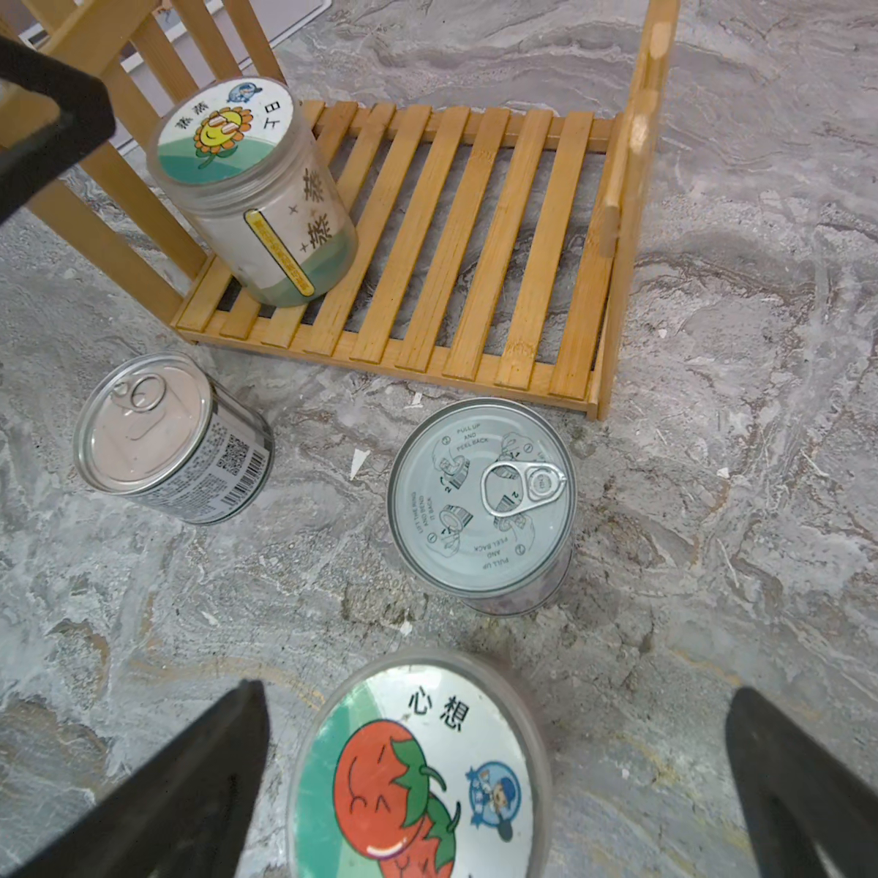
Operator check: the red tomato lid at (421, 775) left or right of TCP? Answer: left
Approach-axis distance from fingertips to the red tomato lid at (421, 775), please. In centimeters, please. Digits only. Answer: 3.1
